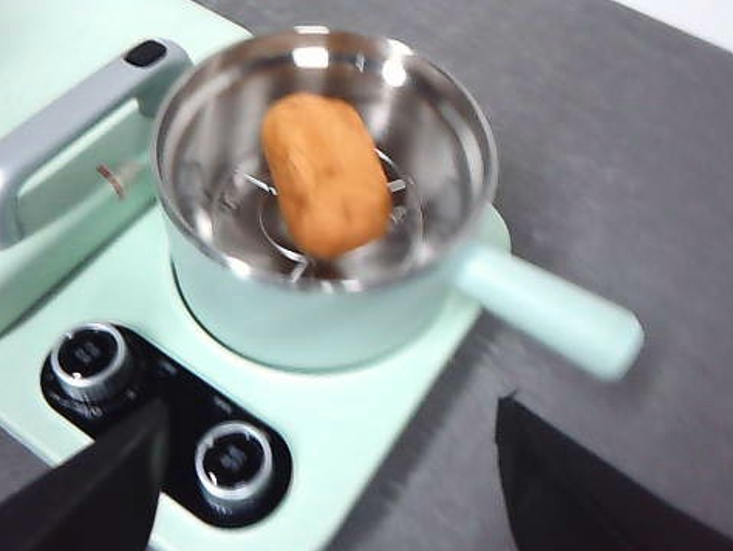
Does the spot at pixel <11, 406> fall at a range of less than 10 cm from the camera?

No.

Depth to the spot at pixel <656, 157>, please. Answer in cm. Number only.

53.1

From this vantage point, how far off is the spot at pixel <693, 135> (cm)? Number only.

54.8

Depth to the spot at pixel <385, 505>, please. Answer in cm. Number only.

37.3

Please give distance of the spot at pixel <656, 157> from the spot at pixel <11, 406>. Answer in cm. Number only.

46.0

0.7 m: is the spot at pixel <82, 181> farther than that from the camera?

No.

